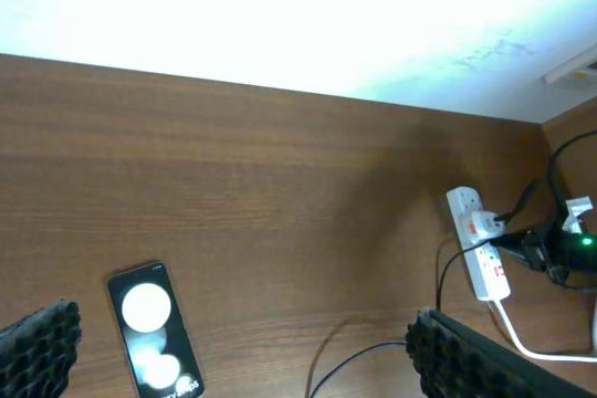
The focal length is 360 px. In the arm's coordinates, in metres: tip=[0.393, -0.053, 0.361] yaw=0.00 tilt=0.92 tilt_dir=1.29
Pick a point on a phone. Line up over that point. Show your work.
Phone: at (149, 321)
Going straight down, the gripper lands at: (143, 347)
Error right in the picture ≈ 0.003 m
Error up in the picture ≈ 0.030 m
Picture right, in the arm's axes = (cos(yaw), sin(yaw)) = (cos(0.00), sin(0.00)) = (1.000, 0.000)
Picture up, in the arm's axes = (-sin(yaw), cos(yaw)) = (0.000, 1.000)
Move = error right * picture right + error up * picture up = 0.003 * (1.000, 0.000) + 0.030 * (0.000, 1.000) = (0.003, 0.030) m
Target = tip + move = (0.393, -0.053) + (0.003, 0.030) = (0.396, -0.023) m
Distance to move = sqrt(0.003^2 + 0.030^2) = 0.030 m
Lined up to begin with (within 0.02 m)? 0.030 >= 0.02, so no
